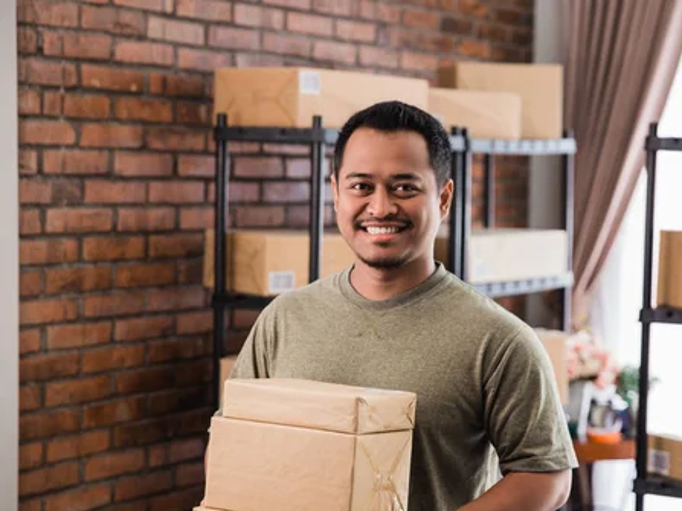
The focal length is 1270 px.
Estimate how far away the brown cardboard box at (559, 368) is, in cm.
397.1
